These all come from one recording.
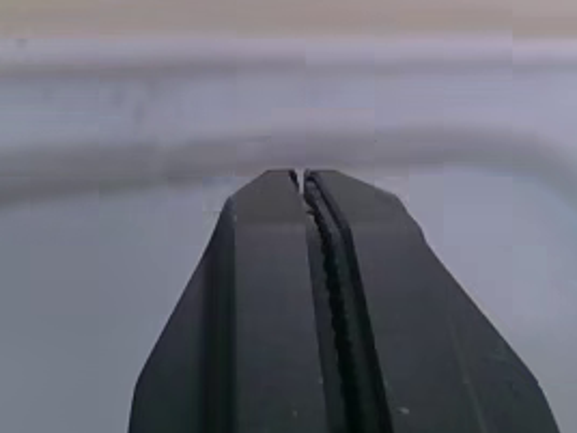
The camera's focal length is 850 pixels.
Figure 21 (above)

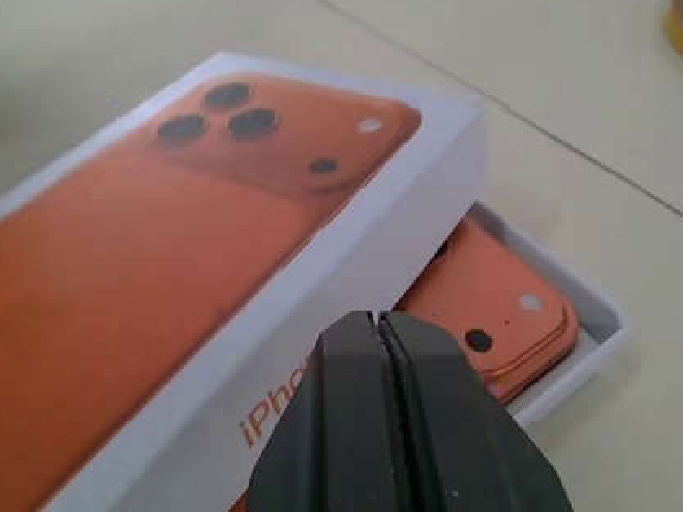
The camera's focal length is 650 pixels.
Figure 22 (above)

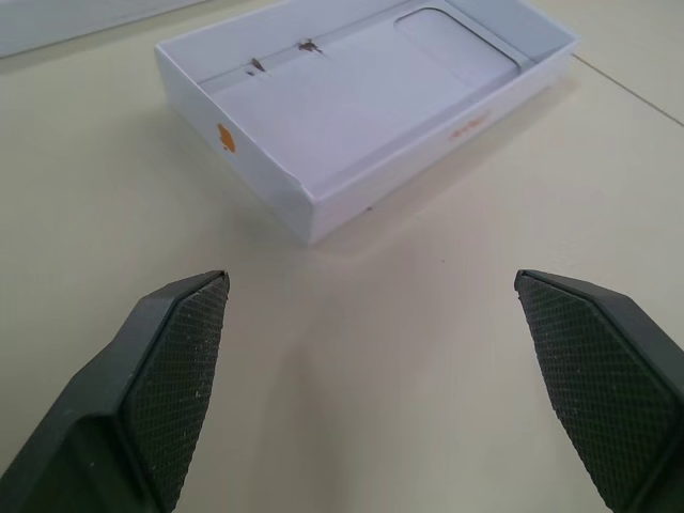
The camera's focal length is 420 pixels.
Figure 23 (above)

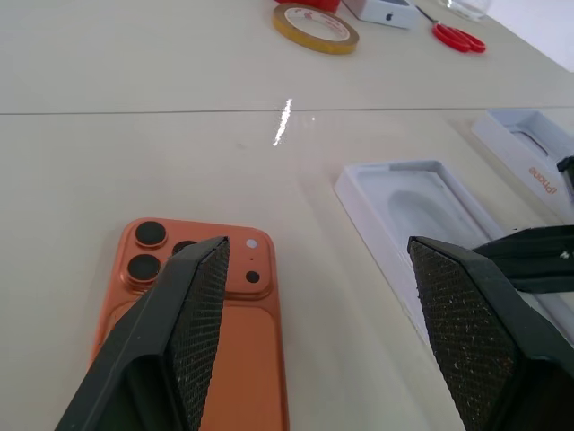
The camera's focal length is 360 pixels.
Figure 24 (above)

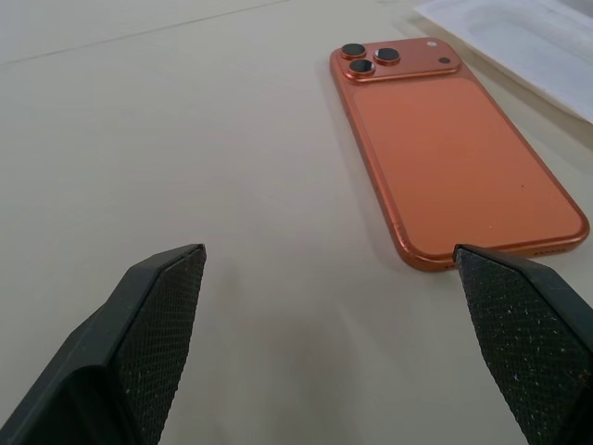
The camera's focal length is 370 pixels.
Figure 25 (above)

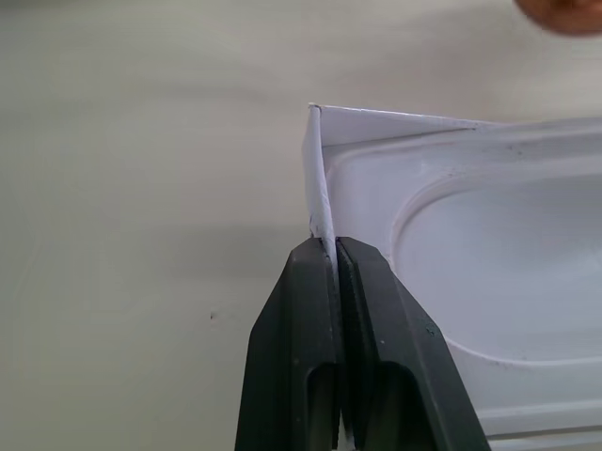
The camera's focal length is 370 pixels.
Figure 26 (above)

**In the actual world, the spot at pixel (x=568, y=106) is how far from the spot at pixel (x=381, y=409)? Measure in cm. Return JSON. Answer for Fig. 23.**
{"answer_cm": 20.5}

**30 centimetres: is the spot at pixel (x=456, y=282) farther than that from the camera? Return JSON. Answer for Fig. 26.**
{"answer": false}

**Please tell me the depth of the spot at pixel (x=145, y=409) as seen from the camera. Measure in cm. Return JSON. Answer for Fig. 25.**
{"answer_cm": 6.4}

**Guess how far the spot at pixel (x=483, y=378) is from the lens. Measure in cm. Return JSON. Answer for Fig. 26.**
{"answer_cm": 9.0}

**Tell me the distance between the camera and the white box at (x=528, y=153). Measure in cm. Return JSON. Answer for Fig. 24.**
{"answer_cm": 32.4}

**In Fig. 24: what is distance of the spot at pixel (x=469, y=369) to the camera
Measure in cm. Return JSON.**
{"answer_cm": 7.1}

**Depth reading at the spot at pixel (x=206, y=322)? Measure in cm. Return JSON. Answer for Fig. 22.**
{"answer_cm": 12.5}

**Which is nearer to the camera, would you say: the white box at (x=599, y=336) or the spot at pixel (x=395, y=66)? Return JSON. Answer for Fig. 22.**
{"answer": "white box at (x=599, y=336)"}

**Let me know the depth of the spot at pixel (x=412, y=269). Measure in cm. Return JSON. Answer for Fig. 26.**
{"answer_cm": 11.1}

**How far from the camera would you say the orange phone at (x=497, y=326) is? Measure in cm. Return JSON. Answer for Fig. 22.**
{"answer_cm": 17.3}

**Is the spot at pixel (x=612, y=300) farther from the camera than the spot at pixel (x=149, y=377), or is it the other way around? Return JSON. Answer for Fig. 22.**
{"answer": "spot at pixel (x=612, y=300)"}

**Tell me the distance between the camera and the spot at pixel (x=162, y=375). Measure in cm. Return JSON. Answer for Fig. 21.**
{"answer_cm": 6.8}

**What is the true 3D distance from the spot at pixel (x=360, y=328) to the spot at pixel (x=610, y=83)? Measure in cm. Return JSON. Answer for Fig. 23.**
{"answer_cm": 23.3}

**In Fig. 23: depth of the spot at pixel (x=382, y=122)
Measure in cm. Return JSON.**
{"answer_cm": 20.2}

